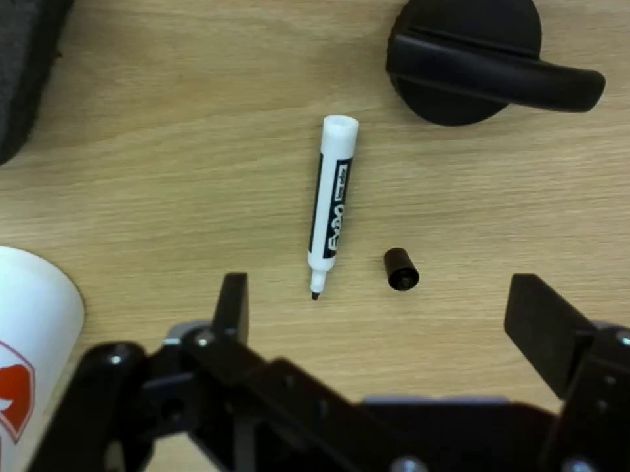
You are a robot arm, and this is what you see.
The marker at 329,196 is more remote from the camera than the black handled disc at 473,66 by 0.071 m.
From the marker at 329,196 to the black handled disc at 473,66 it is 0.099 m.
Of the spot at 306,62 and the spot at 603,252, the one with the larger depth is the spot at 603,252.
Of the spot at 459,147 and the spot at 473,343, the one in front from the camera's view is the spot at 459,147.
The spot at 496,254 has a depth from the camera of 0.311 m.
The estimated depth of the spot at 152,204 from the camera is 0.270 m.
